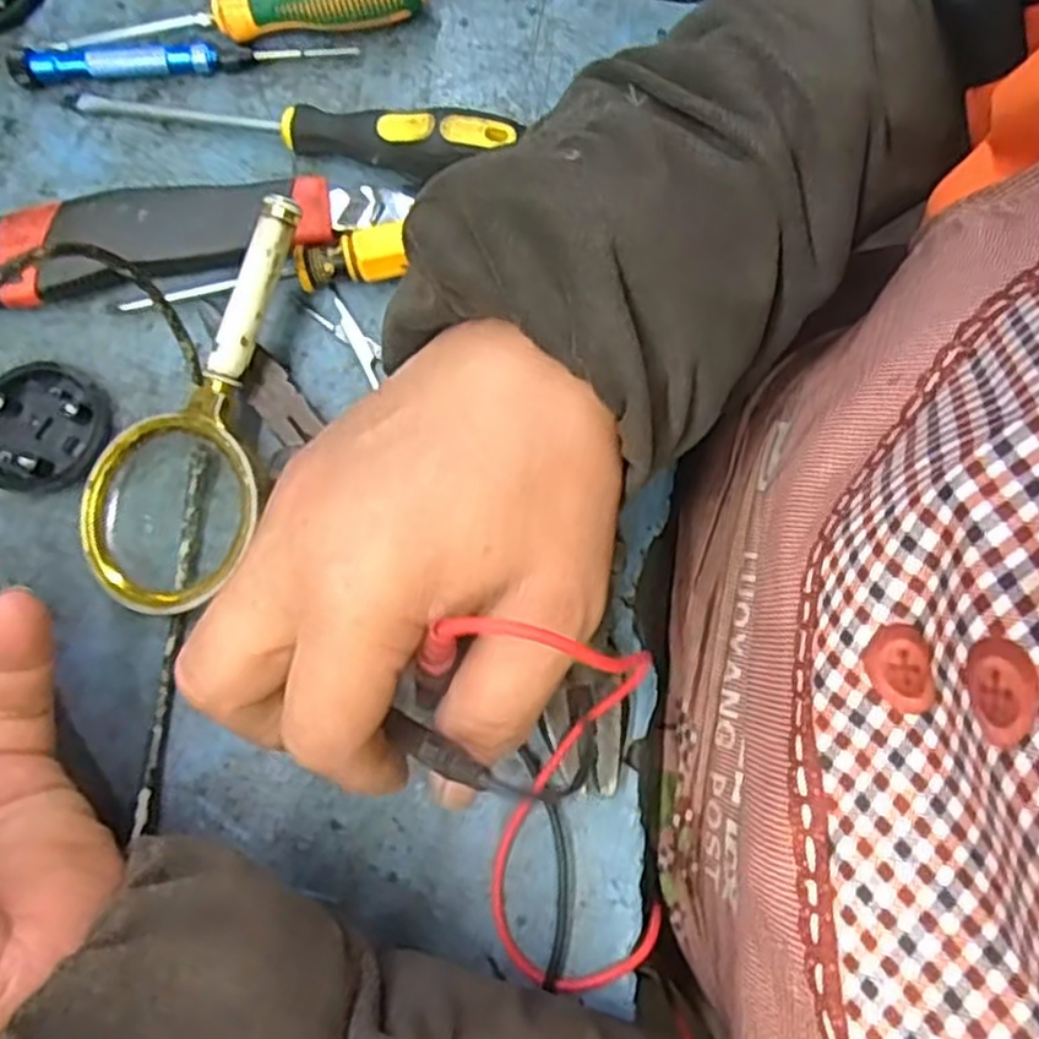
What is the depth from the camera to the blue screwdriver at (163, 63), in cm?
37.3
